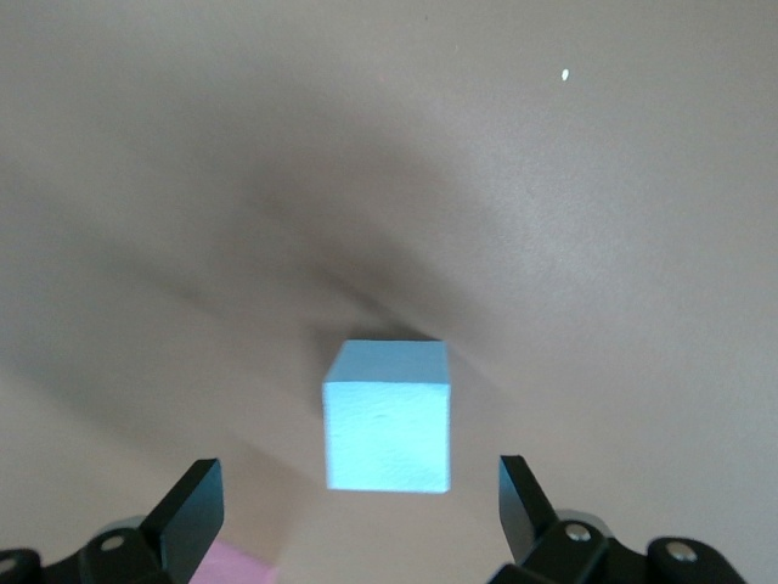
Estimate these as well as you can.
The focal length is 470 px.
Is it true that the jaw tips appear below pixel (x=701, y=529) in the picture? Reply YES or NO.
NO
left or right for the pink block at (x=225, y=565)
left
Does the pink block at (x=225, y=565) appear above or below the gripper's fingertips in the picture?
below
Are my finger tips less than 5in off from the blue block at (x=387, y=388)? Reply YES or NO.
YES
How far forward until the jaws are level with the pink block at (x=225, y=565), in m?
0.132m
